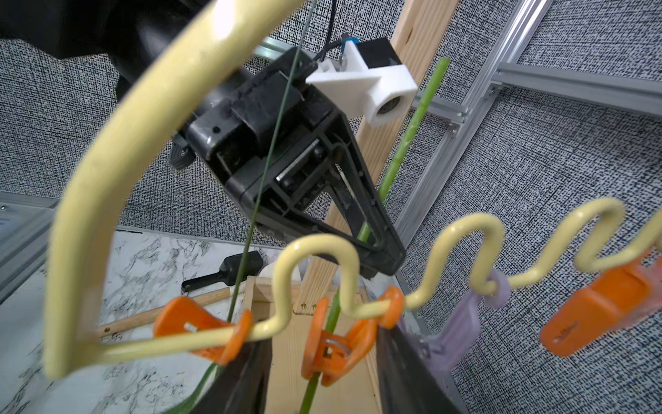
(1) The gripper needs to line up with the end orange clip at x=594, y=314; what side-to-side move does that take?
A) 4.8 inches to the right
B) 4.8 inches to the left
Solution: A) 4.8 inches to the right
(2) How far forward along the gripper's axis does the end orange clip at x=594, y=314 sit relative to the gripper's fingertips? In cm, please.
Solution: 1.0 centimetres.
